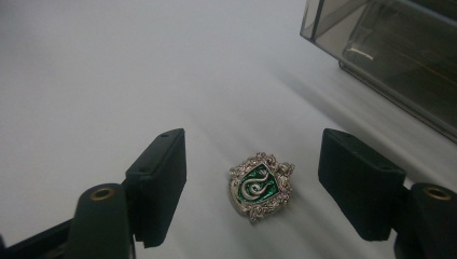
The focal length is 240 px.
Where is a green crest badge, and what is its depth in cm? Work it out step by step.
Position in the image: (259, 185)
Opposite edges: (231, 201), (293, 167)
Size in pixels = sqrt((293 - 231)^2 + (201 - 167)^2) = 71 px
Actual size: about 3.9 cm
Depth = focal length * actual size / size in pixels = 240 * 3.9 / 71 = 13.2 cm
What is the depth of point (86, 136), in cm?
16.1
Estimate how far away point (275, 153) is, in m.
0.150
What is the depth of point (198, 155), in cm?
15.1
